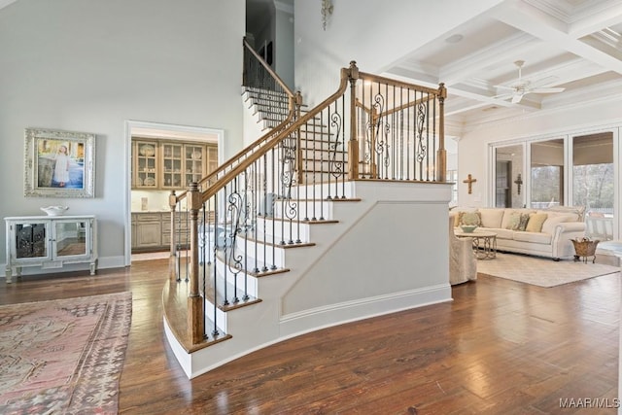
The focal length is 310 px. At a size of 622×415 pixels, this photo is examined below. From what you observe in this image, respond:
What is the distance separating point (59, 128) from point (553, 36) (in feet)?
23.2

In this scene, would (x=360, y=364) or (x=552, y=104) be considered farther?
(x=552, y=104)

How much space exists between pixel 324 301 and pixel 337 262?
1.19 ft

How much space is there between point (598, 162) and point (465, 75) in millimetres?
3884

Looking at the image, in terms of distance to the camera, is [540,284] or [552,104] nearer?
[540,284]

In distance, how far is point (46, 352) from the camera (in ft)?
7.51

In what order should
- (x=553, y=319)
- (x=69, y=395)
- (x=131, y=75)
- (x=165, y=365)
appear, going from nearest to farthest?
(x=69, y=395) → (x=165, y=365) → (x=553, y=319) → (x=131, y=75)

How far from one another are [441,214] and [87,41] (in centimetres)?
596

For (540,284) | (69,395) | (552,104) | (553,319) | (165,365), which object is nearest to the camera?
(69,395)

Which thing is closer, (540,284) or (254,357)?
(254,357)

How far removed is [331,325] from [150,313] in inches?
71.6

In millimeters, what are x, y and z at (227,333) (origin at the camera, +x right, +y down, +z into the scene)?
(-583, 887, 2203)

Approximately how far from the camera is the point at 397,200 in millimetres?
3146

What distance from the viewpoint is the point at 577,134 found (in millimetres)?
6918

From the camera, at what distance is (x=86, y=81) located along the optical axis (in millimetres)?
5059

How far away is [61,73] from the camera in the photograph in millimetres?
4906

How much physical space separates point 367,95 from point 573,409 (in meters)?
5.93

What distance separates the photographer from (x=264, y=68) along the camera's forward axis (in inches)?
249

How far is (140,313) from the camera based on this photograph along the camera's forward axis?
3.12 meters

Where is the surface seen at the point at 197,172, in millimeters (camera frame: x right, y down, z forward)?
(-2911, -899, 8070)

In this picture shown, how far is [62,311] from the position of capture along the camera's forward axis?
312 cm

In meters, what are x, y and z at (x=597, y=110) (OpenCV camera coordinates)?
(6.02, -2.04, 6.60)

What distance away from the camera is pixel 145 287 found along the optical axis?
161 inches
